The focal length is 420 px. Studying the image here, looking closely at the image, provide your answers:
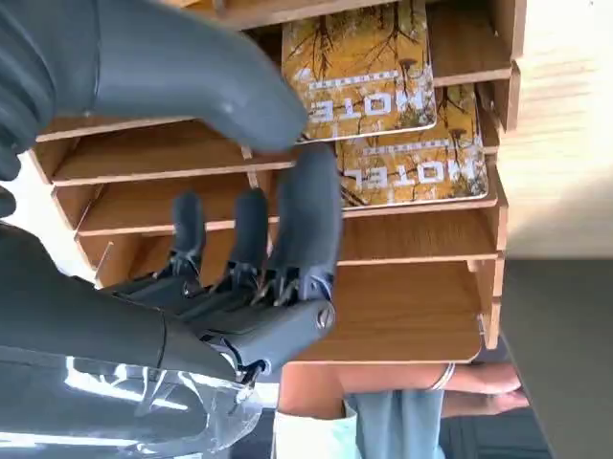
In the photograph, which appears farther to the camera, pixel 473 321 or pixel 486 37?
pixel 473 321

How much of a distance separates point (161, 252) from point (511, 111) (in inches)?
7.94

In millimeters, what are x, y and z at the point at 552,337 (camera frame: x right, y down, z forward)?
(168, 74, 286)

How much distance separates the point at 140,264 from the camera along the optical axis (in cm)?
25.0

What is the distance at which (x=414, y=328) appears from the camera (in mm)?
216

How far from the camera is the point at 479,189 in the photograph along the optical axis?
147mm

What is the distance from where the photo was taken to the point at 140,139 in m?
0.200

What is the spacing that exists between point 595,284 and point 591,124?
149 mm

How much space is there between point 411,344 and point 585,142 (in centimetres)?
17.4

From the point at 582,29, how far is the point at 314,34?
0.460 feet

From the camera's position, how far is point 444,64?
0.479 ft

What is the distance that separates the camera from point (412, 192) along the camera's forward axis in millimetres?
152

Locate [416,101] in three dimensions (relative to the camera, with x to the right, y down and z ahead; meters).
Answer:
(0.037, -0.043, 0.140)

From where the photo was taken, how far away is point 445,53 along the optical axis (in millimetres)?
150

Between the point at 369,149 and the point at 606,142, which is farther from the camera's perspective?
the point at 606,142

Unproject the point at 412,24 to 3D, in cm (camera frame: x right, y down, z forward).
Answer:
(3.8, -7.4, 15.0)

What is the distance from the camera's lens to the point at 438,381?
22.63 inches

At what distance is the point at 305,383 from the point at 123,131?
15.63 inches

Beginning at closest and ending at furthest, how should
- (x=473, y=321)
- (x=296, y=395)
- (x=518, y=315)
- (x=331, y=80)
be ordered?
(x=331, y=80)
(x=473, y=321)
(x=518, y=315)
(x=296, y=395)

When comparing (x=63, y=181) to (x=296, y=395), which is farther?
(x=296, y=395)

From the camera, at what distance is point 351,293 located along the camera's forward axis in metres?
0.240

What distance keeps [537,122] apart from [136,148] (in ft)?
0.751

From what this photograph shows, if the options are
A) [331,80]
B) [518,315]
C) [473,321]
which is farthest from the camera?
[518,315]
